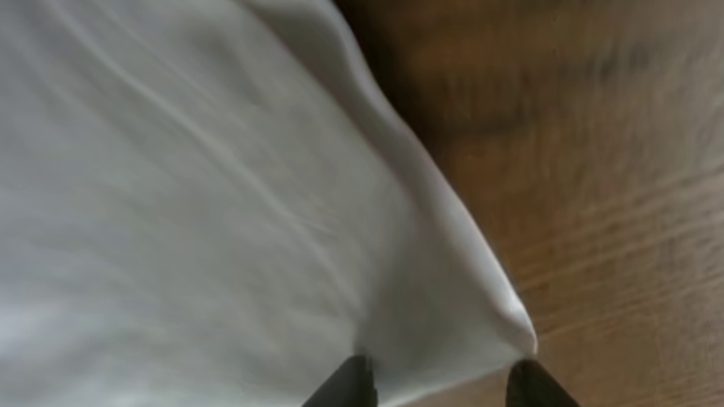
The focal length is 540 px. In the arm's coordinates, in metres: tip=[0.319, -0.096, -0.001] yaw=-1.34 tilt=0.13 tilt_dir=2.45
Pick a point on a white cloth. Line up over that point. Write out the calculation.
White cloth: pixel (198, 231)
Going straight down, the gripper lands at: (443, 350)
Offset right in the image ≈ -0.045 m
Offset up in the image ≈ 0.024 m
Image right, in the arm's axes = (cos(yaw), sin(yaw)) = (cos(-1.34), sin(-1.34)) = (0.229, -0.973)
Image up, in the arm's axes = (-sin(yaw), cos(yaw)) = (0.973, 0.229)
Move = offset right × image right + offset up × image up = -0.045 × (0.229, -0.973) + 0.024 × (0.973, 0.229) = (0.013, 0.049) m
New position = tip + move = (0.319, -0.096) + (0.013, 0.049) = (0.332, -0.047) m
Distance to move = √(0.013² + 0.049²) = 0.051 m
Lined up before moving (within 0.02 m)? 0.051 ≥ 0.02, so no
